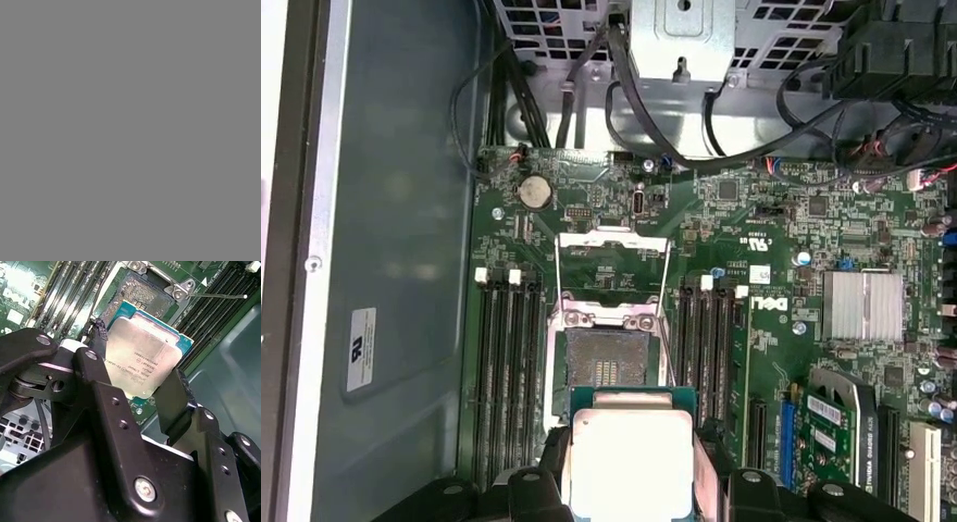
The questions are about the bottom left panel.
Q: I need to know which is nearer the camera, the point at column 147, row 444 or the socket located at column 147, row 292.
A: The point at column 147, row 444
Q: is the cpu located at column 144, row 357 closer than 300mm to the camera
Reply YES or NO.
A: YES
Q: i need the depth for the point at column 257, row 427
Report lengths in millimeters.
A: 193mm
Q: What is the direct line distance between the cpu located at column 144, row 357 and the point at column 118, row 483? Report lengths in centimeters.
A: 9.7cm
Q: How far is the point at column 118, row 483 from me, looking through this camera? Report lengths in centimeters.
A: 6.3cm
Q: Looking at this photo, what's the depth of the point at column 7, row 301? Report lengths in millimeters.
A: 243mm
